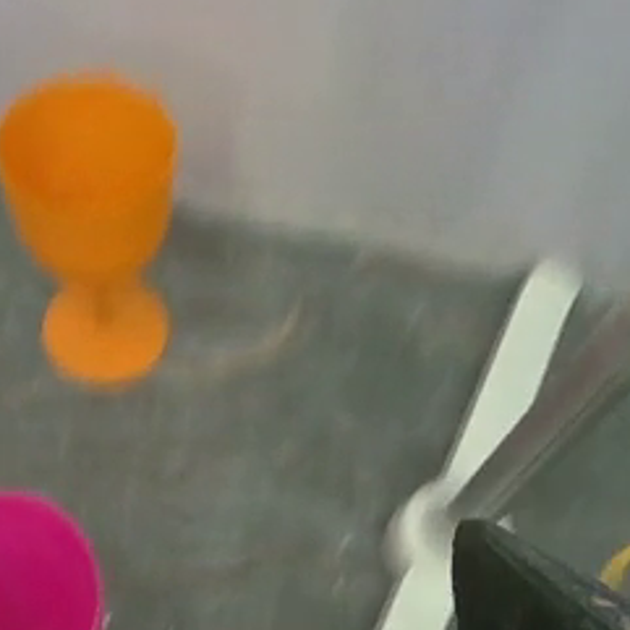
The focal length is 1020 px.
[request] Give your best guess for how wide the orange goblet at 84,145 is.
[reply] About 7.1 cm across.
